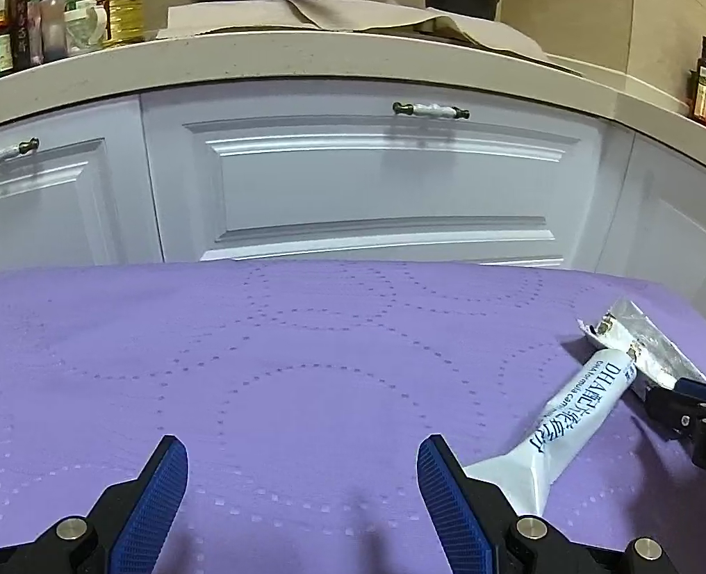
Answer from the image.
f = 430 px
The silver wrapper at (643, 345) and the white wrapper at (572, 422): which is further from the camera? Answer in a sentence.
The silver wrapper, it's more distant.
The spot at pixel (443, 320) and the spot at pixel (484, 174): which is further from the camera? Answer in a sentence.
The spot at pixel (484, 174), it's more distant.
The spot at pixel (398, 430) and the spot at pixel (534, 94): which is further from the camera? Answer in a sentence.
The spot at pixel (534, 94), it's more distant.
The spot at pixel (143, 121) and the spot at pixel (164, 486): which is further from the camera? Answer in a sentence.
The spot at pixel (143, 121), it's more distant.
Checking: how far is the spot at pixel (310, 423) from my camera right now? Tell me briefly.
0.198 meters or so.
What's the spatial distance between the silver wrapper at (643, 345) and the white wrapper at (572, 422)? Answer in a sentence.
It comes to 0.130 meters.
